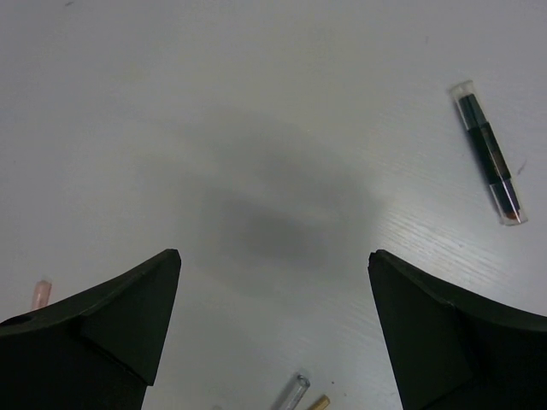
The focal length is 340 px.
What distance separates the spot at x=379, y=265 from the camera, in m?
Estimated at 0.135 metres.
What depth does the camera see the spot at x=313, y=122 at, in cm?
About 30.2 centimetres from the camera.
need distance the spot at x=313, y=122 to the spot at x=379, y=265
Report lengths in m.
About 0.196 metres, straight-line.
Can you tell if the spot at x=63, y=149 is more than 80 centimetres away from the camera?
no
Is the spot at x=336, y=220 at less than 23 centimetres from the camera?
no
